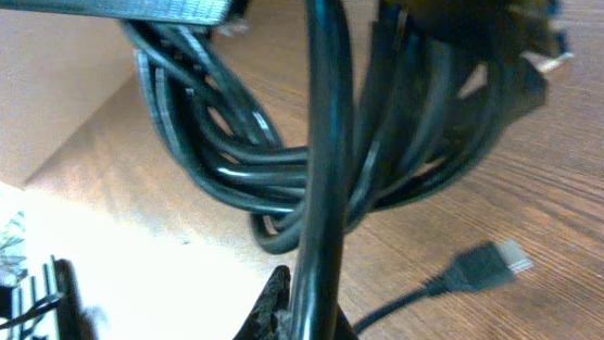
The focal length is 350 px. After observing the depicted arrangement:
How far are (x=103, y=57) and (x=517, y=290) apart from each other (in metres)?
0.771

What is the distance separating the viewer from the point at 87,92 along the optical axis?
2.296ft

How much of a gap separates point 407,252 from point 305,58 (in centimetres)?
29.6

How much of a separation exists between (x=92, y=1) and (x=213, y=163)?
56 mm

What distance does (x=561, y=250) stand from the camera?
20.3 centimetres

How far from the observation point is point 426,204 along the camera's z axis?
0.259 metres

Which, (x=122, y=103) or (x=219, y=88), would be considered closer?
(x=219, y=88)

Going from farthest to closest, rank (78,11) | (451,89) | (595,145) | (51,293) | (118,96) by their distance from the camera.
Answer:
(118,96) → (51,293) → (595,145) → (78,11) → (451,89)

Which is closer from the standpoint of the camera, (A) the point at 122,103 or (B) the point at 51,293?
(B) the point at 51,293

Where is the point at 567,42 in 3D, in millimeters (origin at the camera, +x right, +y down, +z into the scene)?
(212, -102, 277)

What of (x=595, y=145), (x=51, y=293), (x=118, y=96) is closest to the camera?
(x=595, y=145)

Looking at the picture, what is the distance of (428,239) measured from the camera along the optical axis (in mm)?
244

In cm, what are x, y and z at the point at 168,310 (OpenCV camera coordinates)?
(-12.2, 12.8, 32.4)

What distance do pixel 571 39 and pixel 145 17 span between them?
1.053ft

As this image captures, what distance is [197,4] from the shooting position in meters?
0.097

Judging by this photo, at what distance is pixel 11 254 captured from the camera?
207.6cm

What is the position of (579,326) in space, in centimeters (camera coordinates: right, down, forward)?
(14.2, 8.0, 18.1)

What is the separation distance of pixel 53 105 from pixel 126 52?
0.173 meters

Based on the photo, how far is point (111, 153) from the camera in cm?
57.7

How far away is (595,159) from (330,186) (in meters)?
0.237

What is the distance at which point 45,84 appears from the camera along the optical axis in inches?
25.67

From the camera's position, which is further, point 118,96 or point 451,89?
point 118,96

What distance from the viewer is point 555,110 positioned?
9.88 inches
